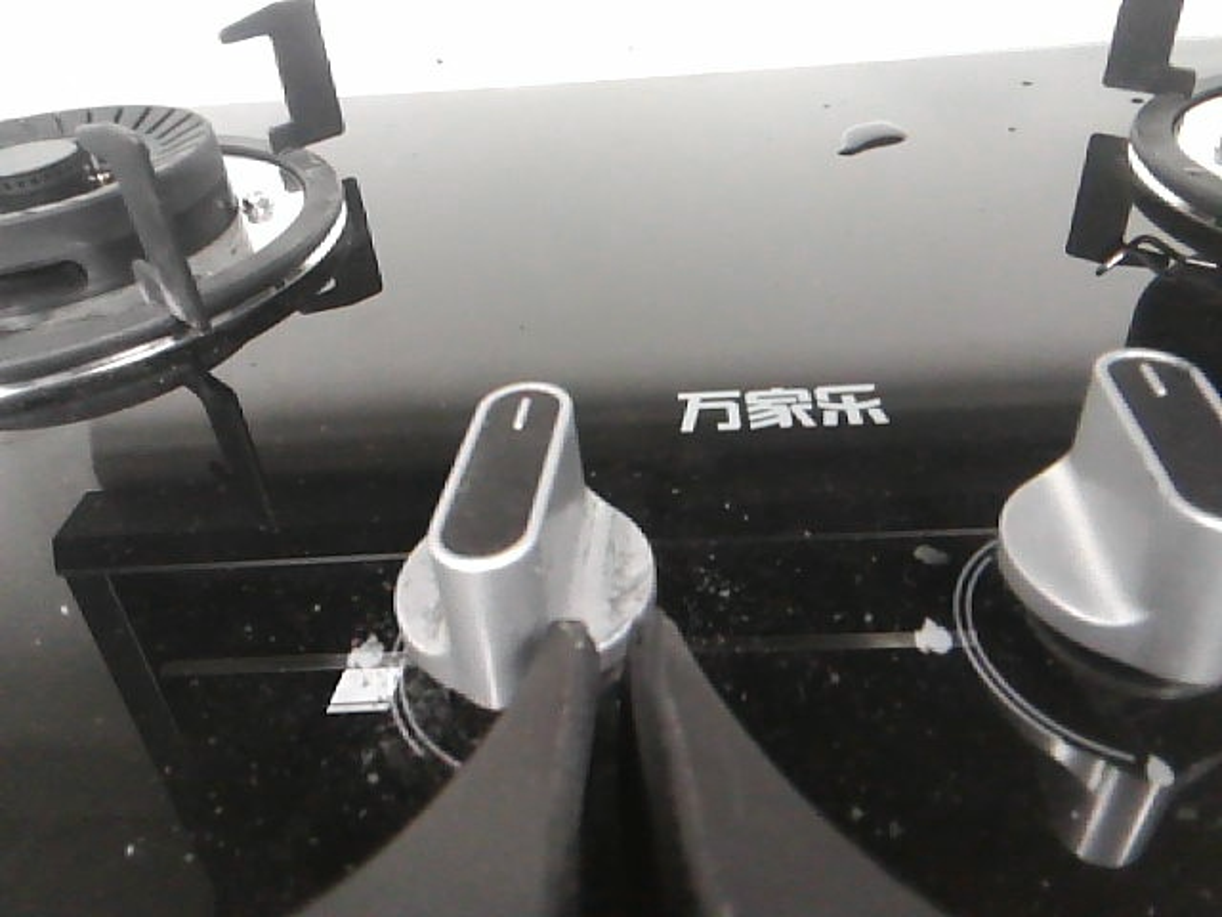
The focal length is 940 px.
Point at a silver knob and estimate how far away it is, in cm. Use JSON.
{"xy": [524, 549], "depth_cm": 13.6}
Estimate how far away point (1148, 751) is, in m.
0.142
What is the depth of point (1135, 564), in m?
0.138
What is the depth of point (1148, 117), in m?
0.320
